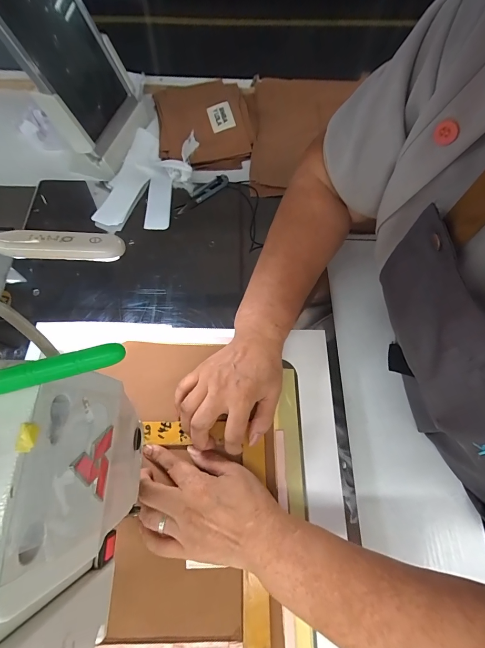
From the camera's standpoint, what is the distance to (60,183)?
1.663ft

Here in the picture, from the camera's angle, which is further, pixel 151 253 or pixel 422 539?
pixel 151 253

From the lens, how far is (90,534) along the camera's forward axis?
159 millimetres

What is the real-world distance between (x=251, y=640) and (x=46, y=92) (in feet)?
2.23

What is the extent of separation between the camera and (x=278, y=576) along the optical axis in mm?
254

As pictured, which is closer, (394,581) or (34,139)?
(394,581)

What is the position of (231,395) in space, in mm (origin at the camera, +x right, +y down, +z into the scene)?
(-12, 76, 328)

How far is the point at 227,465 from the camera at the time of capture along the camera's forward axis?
0.33 m

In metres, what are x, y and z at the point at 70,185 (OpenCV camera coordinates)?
(-0.283, -0.228, 0.511)

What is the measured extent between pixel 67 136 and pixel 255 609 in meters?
0.64

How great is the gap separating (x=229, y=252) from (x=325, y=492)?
343mm

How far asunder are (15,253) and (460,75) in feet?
1.09

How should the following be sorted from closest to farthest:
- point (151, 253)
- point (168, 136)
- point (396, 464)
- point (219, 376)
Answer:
point (219, 376)
point (396, 464)
point (151, 253)
point (168, 136)

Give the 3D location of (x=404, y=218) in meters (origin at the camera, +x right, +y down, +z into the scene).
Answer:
(0.143, -0.093, 0.273)

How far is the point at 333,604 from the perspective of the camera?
231mm

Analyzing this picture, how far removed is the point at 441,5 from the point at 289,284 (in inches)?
9.62

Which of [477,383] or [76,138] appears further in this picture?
[76,138]

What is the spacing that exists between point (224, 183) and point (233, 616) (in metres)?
0.56

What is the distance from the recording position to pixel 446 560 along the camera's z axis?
32.6 cm

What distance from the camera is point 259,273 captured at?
0.37 m

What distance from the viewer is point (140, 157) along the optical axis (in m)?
0.52

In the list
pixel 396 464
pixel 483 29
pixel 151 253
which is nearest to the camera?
pixel 483 29

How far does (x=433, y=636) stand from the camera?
0.20 m
